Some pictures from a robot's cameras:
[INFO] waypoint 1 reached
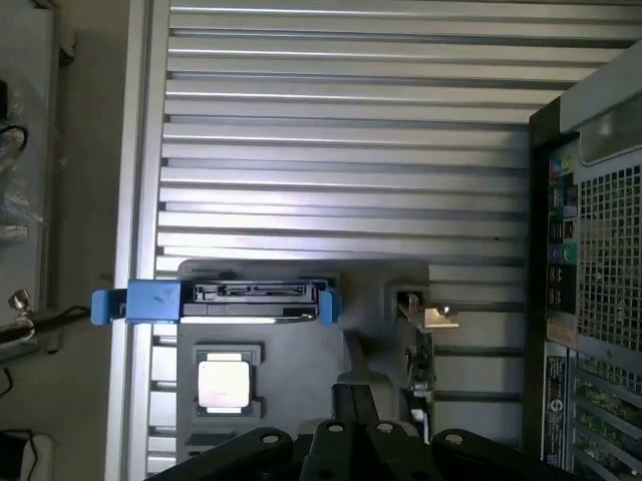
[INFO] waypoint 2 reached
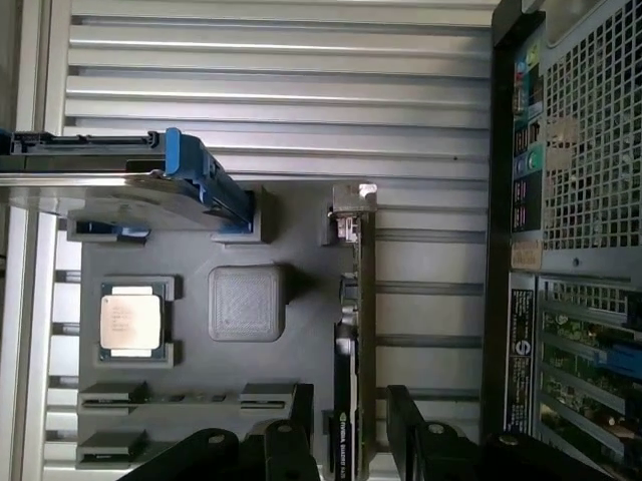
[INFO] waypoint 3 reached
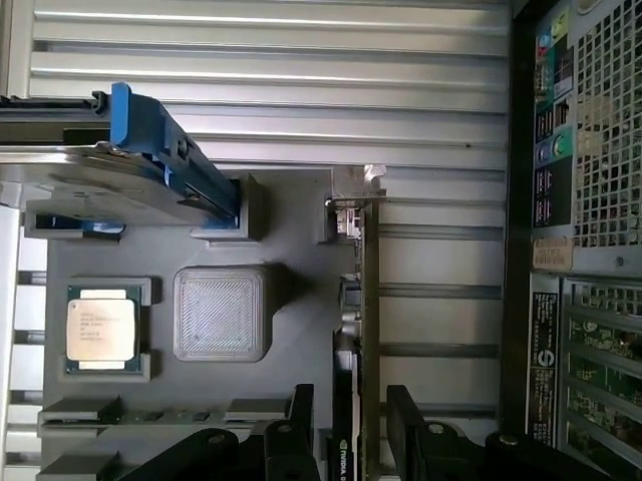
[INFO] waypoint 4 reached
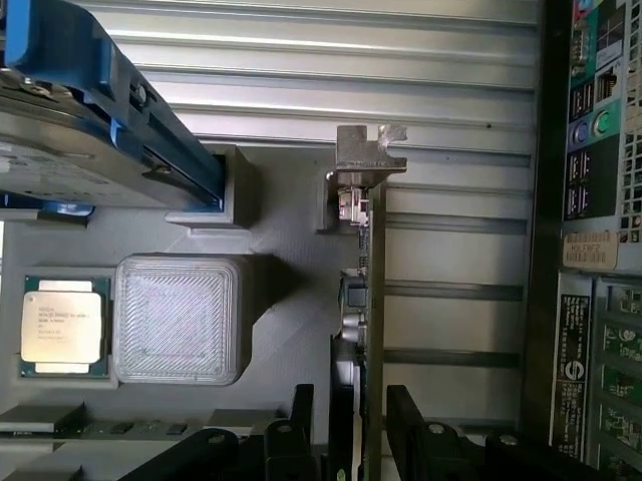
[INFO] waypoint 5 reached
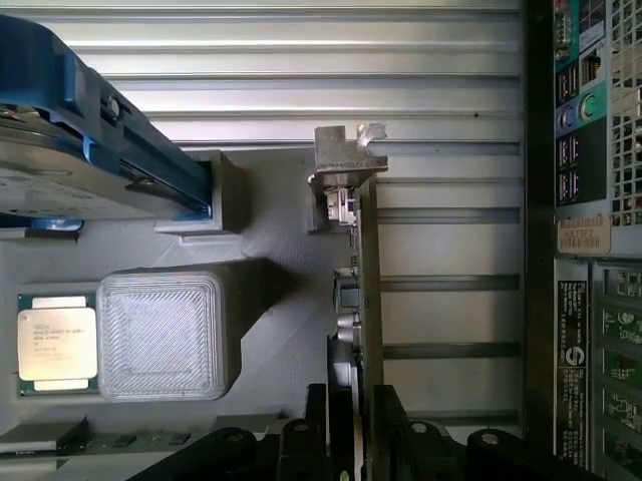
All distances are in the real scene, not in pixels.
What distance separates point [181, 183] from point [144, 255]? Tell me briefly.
Close to 8.9 cm.
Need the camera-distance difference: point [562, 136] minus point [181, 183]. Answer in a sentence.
That's about 5.4 cm.
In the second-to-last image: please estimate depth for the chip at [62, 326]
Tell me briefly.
20.5 cm.
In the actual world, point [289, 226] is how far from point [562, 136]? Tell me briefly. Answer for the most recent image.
approx 15.4 cm
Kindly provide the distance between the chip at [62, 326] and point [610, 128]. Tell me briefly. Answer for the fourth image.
roughly 28.9 cm
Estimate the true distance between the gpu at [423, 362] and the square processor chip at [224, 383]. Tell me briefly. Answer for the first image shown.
About 16.0 cm apart.
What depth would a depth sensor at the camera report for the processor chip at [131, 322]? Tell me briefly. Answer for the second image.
27.2 cm.
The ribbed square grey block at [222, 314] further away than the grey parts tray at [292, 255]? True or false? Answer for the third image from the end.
false
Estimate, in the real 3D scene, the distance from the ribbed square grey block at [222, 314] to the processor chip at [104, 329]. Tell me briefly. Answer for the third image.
approx 16.3 cm
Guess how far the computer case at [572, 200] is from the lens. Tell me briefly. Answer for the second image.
Depth: 21.2 cm.
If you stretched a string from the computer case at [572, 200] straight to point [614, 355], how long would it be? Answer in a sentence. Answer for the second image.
My estimate is 8.4 cm.
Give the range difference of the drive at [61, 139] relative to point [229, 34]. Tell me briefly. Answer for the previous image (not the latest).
Just about -13.4 cm.
